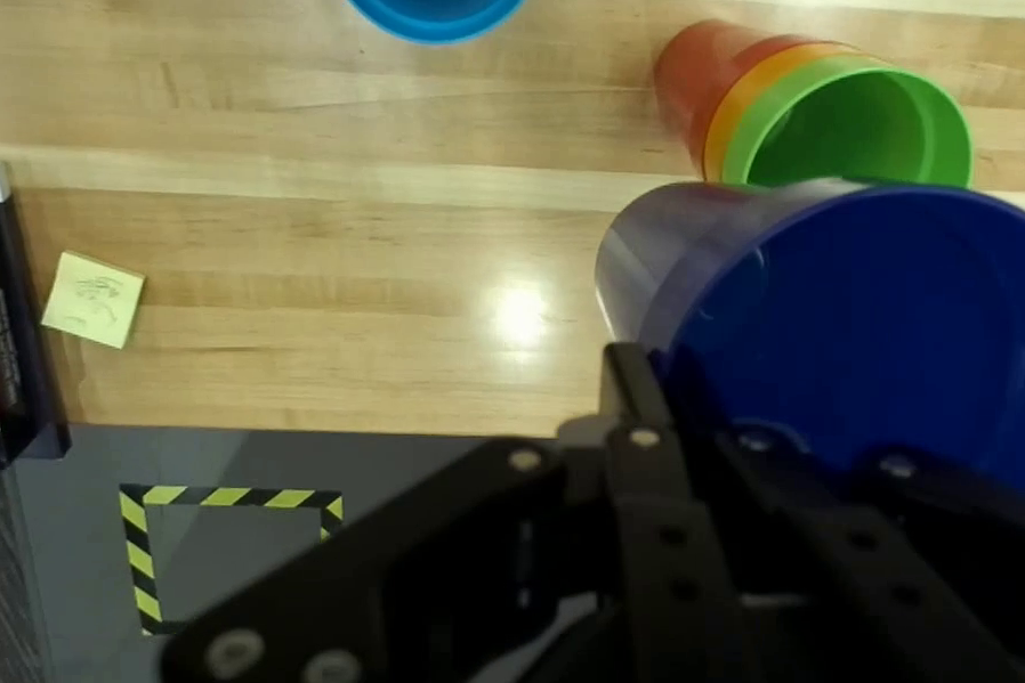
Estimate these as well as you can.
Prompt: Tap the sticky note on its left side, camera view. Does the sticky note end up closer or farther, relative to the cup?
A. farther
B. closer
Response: B

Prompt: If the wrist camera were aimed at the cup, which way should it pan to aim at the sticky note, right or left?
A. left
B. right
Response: A

